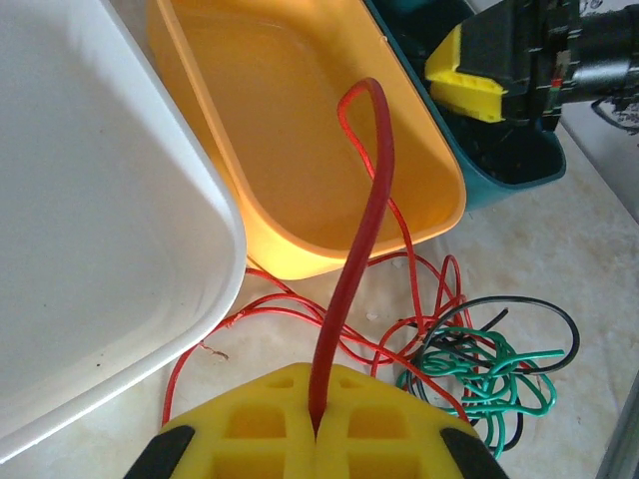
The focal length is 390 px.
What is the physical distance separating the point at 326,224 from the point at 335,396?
20.3 cm

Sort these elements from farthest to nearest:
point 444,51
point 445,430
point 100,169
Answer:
point 444,51 > point 100,169 > point 445,430

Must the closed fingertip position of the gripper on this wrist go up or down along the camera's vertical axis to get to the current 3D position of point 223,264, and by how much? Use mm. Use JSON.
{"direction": "up", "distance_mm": 25}

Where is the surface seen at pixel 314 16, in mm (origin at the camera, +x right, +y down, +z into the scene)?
(1, -189, 325)

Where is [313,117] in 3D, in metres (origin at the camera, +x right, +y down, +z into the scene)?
(0.000, -0.100, 0.313)

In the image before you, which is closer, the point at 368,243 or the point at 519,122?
the point at 368,243

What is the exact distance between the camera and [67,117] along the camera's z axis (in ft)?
0.71

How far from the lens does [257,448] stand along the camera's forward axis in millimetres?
59

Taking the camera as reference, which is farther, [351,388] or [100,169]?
[100,169]

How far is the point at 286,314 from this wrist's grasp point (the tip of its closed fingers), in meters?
0.14

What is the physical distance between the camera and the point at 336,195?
11.38 inches

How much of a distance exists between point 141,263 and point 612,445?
15.14 inches

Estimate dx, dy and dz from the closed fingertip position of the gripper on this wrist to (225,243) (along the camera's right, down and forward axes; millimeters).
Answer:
(-39, -34, 76)

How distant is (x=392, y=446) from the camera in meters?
0.06

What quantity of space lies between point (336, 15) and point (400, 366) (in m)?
0.27

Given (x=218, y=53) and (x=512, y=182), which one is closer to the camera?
(x=218, y=53)

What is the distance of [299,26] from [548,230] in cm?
32.5

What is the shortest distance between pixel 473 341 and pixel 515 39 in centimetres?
20.3

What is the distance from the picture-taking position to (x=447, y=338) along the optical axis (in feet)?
0.85

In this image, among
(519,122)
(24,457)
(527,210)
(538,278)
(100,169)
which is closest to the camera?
(24,457)

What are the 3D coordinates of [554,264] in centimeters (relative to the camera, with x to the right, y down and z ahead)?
(24.4, 2.2, 39.3)

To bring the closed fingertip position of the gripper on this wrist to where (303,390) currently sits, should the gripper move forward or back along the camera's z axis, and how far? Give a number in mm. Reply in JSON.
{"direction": "back", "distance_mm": 17}

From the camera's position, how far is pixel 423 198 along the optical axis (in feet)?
0.92

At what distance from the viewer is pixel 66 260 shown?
0.19 meters

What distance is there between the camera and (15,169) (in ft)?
0.64

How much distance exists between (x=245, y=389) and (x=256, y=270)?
15.0cm

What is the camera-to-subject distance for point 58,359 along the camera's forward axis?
17.1cm
